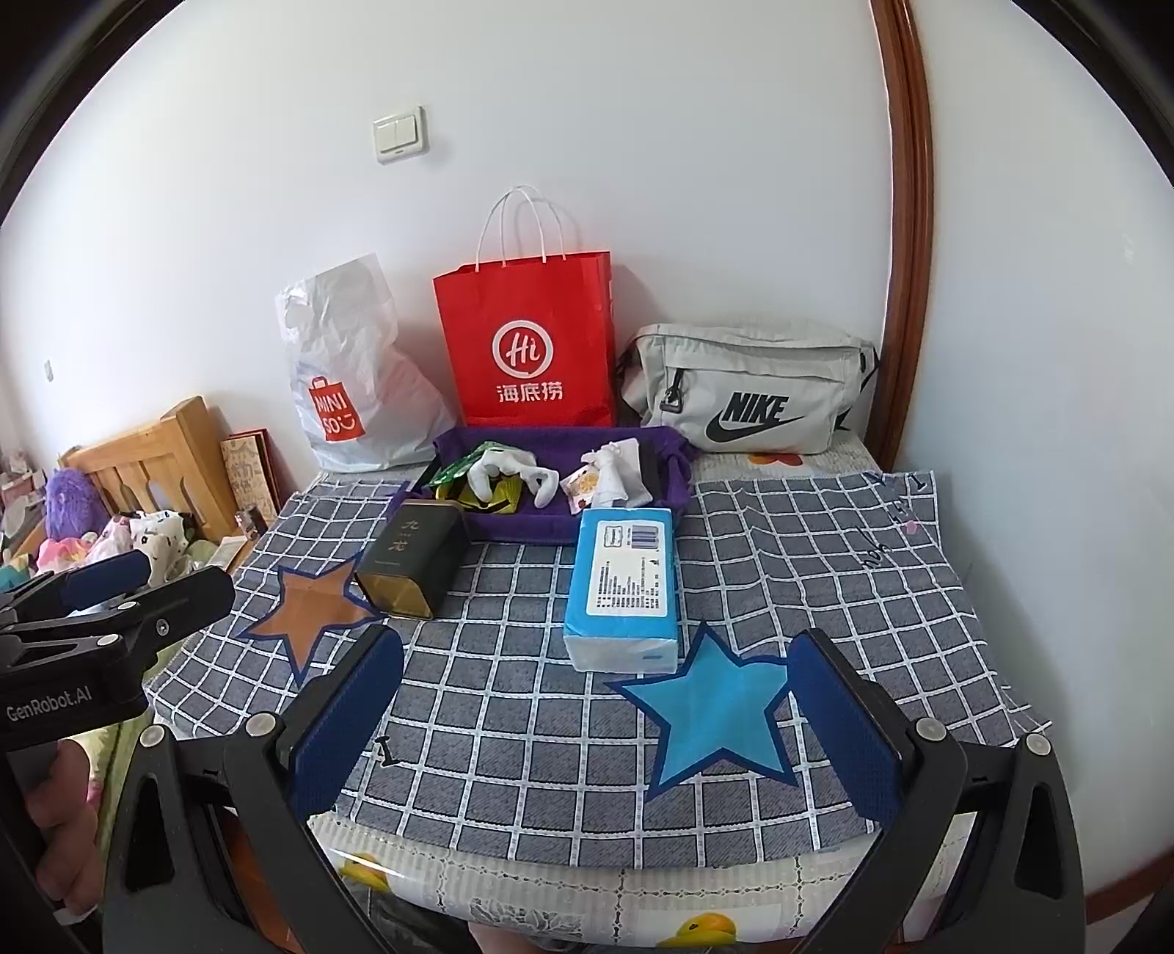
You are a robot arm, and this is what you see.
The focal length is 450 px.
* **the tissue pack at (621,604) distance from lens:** 356 millimeters
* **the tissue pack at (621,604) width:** 88 millimeters
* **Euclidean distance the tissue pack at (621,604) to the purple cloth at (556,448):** 341 millimeters
